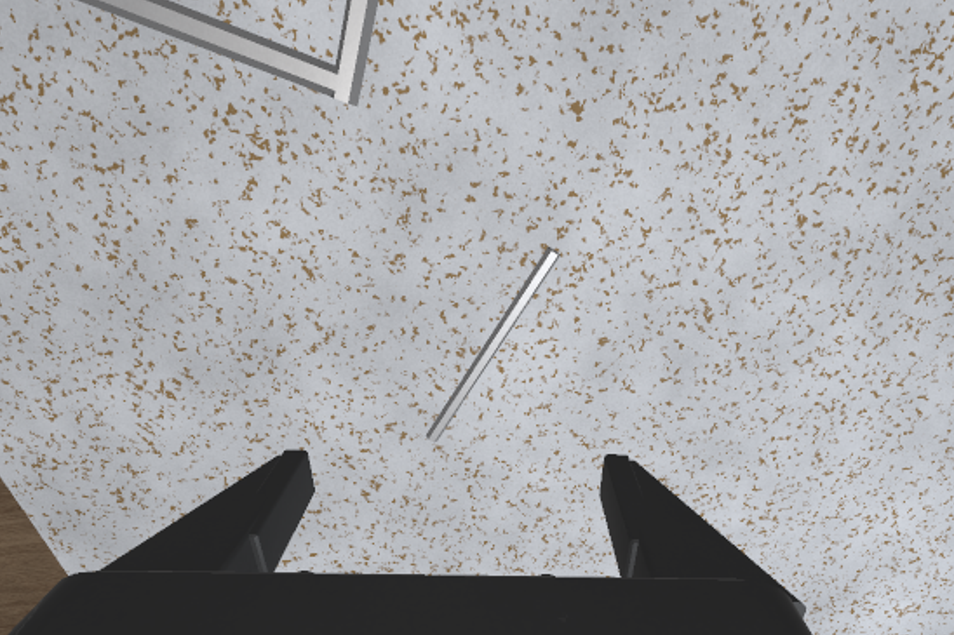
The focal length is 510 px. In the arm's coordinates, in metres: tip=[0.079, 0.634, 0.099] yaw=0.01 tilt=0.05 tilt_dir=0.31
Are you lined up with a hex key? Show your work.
Hex key: pixel (239, 39)
Spot straight below the gripper: (463, 359)
Error right in the image: about -0.057 m
Error up in the image: about 0.095 m
Image right, in the arm's axes = (cos(yaw), sin(yaw)) = (cos(0.01), sin(0.01)) = (1.000, 0.010)
Image up, in the arm's axes = (-sin(yaw), cos(yaw)) = (-0.010, 1.000)
Move = error right * image right + error up * image up = -0.057 * (1.000, 0.010) + 0.095 * (-0.010, 1.000) = (-0.058, 0.094) m
Goal = tip + move = (0.079, 0.634) + (-0.058, 0.094) = (0.021, 0.728) m
Length of the move = sqrt((-0.058)^2 + 0.094^2) = 0.110 m
Lined up (within 0.02 m)? 0.110 >= 0.02, so no
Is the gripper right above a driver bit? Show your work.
Driver bit: pixel (495, 341)
Spot straight below the gripper: (463, 359)
Error right in the image: about 0.011 m
Error up in the image: about 0.008 m
Image right, in the arm's axes = (cos(yaw), sin(yaw)) = (cos(0.01), sin(0.01)) = (1.000, 0.010)
Image up, in the arm's axes = (-sin(yaw), cos(yaw)) = (-0.010, 1.000)
Move = error right * image right + error up * image up = 0.011 * (1.000, 0.010) + 0.008 * (-0.010, 1.000) = (0.011, 0.008) m
Goal = tip + move = (0.079, 0.634) + (0.011, 0.008) = (0.090, 0.642) m
Length of the move = sqrt(0.011^2 + 0.008^2) = 0.014 m
Lined up (within 0.02 m)? 0.014 < 0.02, so yes
